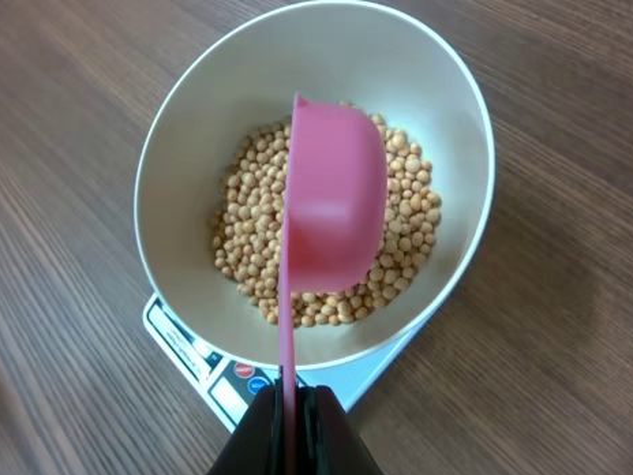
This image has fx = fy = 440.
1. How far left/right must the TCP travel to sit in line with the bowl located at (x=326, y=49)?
1.4 cm to the right
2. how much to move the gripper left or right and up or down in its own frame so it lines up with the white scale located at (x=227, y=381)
4.5 cm to the left, 12.5 cm down
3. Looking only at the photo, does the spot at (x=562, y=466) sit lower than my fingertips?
yes
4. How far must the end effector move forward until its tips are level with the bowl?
16.9 cm
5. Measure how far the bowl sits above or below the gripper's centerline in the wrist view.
6.8 cm up
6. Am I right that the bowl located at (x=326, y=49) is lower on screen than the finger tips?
no
